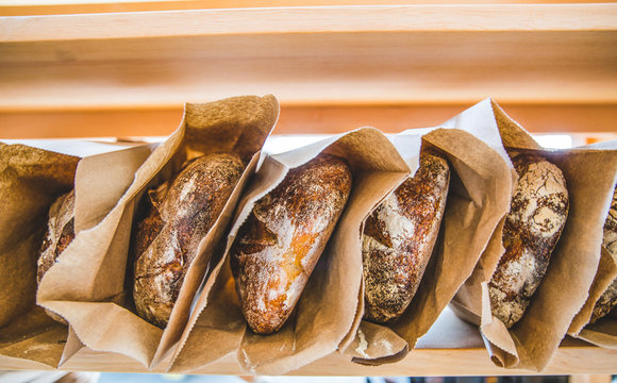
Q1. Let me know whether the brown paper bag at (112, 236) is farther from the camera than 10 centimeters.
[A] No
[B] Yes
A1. B

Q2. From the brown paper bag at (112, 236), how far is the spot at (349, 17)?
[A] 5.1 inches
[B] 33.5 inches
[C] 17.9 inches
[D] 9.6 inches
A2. D

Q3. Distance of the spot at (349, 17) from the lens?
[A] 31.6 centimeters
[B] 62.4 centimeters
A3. A

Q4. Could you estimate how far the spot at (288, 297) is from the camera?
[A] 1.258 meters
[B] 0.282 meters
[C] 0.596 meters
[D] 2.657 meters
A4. B

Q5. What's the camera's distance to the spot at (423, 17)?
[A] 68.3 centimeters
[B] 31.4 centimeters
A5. B

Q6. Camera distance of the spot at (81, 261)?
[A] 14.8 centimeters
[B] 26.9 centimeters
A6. B

